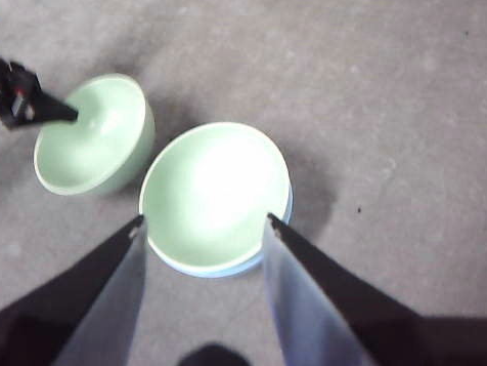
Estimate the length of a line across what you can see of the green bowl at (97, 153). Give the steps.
Physical span: about 13.8 cm
Edge pixels: (49, 189), (143, 94)
Span in the image = sqrt((143 - 49)^2 + (189 - 94)^2) = 134 px
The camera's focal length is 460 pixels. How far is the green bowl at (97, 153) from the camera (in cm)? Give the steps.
Distance from the camera = focal length * physical span / span in the image = 460 * 13.8 / 134 = 47.4 cm
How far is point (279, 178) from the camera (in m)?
0.397
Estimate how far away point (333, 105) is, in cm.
49.1
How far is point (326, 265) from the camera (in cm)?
10.0
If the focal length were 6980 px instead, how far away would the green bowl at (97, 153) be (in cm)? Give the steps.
Distance from the camera = focal length * physical span / span in the image = 6980 * 13.8 / 134 = 718.8 cm
